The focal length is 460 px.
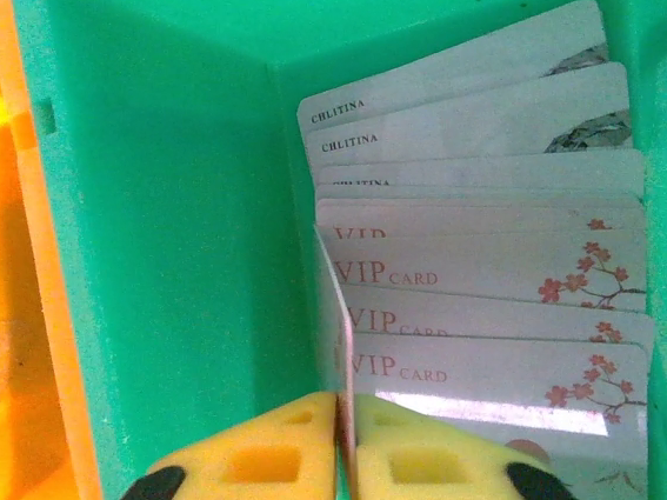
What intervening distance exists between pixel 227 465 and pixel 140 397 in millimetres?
37

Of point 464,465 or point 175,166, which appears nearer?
point 464,465

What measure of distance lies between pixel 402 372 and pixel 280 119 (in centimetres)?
8.7

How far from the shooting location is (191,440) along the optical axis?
106 mm

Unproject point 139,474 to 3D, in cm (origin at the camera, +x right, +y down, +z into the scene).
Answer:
(-3.9, 4.5, 9.3)

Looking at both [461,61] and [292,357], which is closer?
[461,61]

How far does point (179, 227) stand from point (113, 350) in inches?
1.22

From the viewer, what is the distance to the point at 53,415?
0.647ft

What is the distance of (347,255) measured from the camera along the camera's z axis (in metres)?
0.141

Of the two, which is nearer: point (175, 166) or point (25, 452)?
point (175, 166)

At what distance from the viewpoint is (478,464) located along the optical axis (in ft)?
0.210

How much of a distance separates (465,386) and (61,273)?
0.351 ft

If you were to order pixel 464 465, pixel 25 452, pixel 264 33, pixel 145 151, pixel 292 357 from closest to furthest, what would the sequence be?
pixel 464 465
pixel 145 151
pixel 264 33
pixel 292 357
pixel 25 452

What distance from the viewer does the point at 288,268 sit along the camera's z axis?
0.145 meters

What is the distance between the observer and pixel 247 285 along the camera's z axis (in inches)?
5.03

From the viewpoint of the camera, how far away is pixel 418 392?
13.9cm

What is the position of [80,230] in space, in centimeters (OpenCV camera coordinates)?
(-4.8, -0.4, 8.7)

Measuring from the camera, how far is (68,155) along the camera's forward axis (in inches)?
3.36

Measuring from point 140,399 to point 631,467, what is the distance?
120 mm

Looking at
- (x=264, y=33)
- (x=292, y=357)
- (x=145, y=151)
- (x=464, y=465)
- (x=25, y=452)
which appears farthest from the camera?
(x=25, y=452)

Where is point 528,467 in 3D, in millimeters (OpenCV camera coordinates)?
(27, 30, 63)

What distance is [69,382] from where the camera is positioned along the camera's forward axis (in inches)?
3.83

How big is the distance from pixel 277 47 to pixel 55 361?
9.8cm
